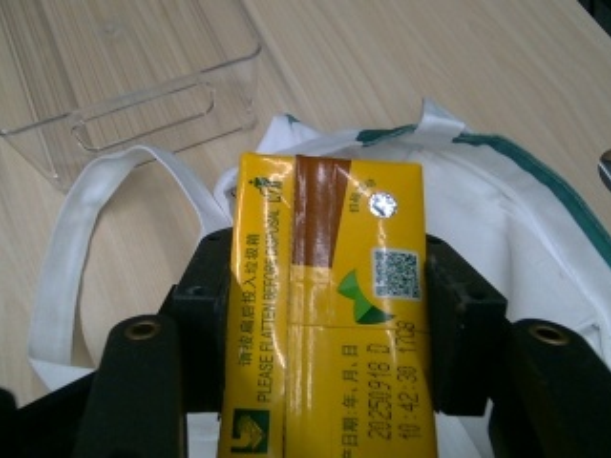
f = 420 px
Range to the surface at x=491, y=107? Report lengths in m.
0.35
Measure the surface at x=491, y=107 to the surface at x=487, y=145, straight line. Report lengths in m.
0.12
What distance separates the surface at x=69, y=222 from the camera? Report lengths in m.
0.26
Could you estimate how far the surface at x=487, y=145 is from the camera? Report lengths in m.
0.25
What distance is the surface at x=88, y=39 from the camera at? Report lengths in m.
0.32
